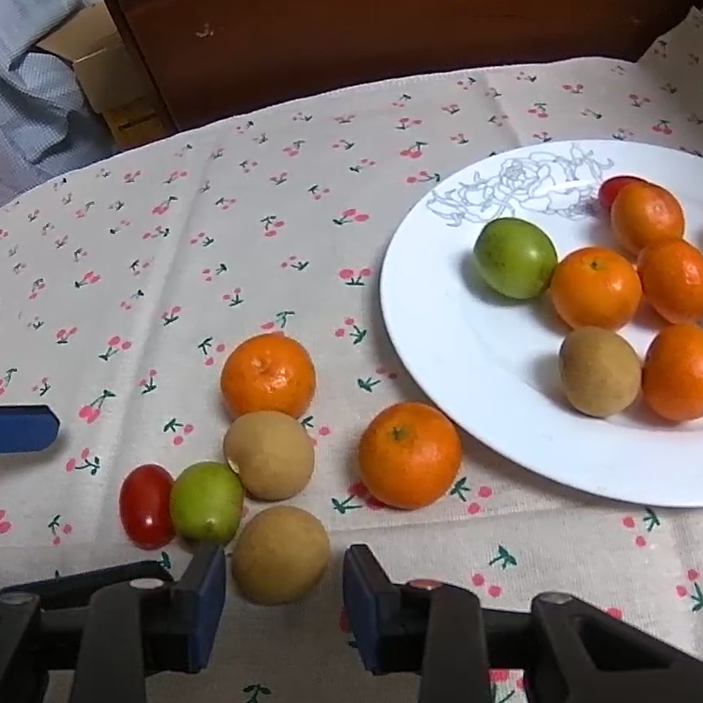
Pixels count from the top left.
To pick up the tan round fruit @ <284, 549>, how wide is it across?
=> 2.6 cm
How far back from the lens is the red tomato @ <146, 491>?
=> 19.5 cm
